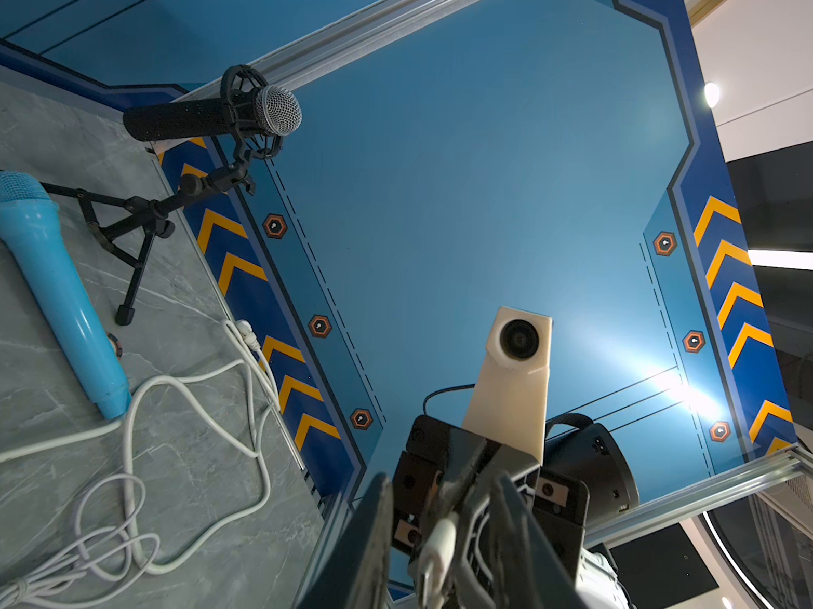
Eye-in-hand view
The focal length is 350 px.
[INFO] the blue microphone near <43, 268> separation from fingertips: 44.8 centimeters.
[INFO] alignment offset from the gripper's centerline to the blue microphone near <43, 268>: 37.6 centimeters to the left, then 4.1 centimeters down.
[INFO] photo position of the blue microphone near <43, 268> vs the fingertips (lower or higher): Higher.
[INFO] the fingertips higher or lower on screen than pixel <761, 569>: Higher.
